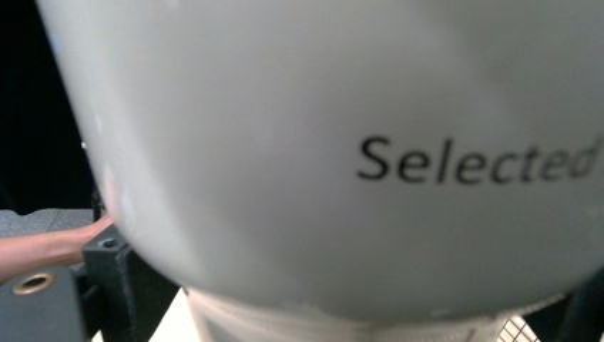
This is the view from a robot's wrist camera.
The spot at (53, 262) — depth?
Roughly 383mm.

